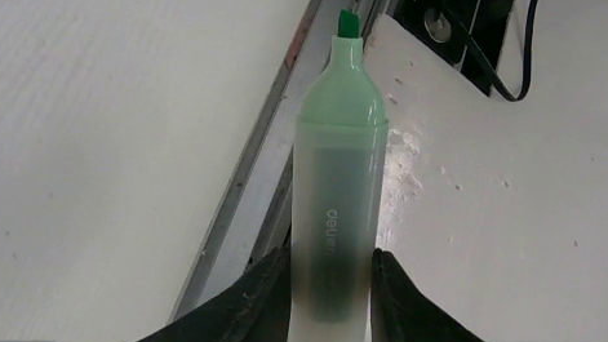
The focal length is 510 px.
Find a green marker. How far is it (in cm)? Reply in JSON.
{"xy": [342, 120], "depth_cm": 12.0}
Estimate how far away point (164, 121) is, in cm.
28.2
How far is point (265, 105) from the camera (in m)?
0.32
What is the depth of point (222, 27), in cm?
30.9
